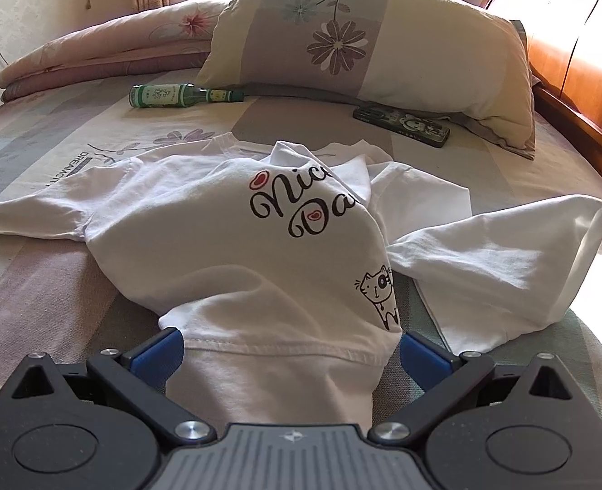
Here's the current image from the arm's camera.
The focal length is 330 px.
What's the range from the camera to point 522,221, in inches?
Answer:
9.5in
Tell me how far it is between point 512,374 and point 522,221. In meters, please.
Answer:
0.217m
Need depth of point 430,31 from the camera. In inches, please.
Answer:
19.0in
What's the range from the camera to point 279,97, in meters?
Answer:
0.603m
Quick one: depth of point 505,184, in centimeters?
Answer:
40.4cm
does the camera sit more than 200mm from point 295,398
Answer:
no
